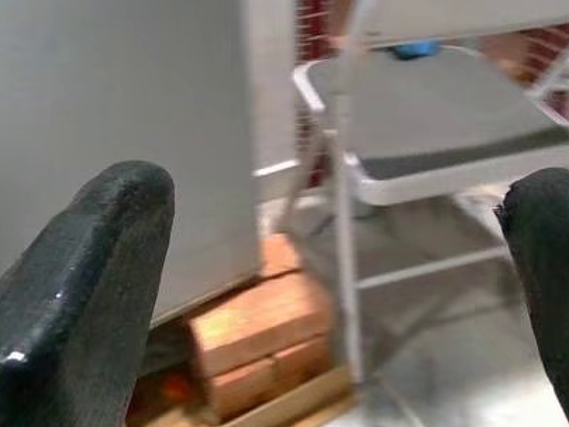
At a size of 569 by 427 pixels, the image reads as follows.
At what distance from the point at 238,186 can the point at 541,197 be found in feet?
2.33

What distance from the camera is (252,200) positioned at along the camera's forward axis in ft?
2.69

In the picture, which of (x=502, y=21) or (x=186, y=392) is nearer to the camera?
(x=502, y=21)

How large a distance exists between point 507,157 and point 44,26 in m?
0.63

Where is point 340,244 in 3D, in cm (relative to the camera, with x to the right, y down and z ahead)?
(8.3, 4.5, 86.5)

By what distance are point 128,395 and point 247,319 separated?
0.79m

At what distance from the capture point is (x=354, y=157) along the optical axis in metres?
0.82

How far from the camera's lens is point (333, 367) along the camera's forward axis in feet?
3.15

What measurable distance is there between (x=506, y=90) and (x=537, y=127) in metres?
0.11

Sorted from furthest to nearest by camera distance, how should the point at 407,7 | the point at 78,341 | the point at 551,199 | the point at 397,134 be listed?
the point at 397,134 > the point at 407,7 > the point at 551,199 > the point at 78,341

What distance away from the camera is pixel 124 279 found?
3.02 inches

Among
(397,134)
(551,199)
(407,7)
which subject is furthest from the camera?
(397,134)

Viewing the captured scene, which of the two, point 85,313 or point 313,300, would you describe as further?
point 313,300

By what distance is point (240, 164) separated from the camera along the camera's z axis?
2.535ft

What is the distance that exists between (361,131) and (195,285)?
334 millimetres

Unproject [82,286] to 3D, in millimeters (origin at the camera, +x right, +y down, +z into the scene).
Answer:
(-23, 8, 66)

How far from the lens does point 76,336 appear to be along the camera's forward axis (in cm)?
6.4

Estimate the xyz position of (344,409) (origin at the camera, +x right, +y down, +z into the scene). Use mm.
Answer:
(97, 313, 953)

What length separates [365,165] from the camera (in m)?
0.81

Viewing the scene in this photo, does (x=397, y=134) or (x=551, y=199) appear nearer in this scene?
(x=551, y=199)

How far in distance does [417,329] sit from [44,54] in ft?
2.60

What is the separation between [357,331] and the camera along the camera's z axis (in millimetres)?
933

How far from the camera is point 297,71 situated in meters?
1.02
